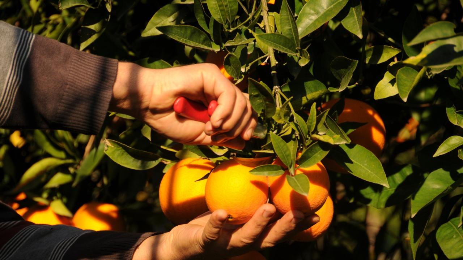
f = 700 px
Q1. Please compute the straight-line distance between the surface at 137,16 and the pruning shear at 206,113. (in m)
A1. about 0.318 metres

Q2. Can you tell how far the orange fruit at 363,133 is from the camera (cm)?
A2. about 80.3 centimetres

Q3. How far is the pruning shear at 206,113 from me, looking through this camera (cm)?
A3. about 76.9 centimetres

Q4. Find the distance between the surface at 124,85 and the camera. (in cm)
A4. about 74.9 centimetres

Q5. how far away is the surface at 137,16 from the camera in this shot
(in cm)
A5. about 103.0 centimetres

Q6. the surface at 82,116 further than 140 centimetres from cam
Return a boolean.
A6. false

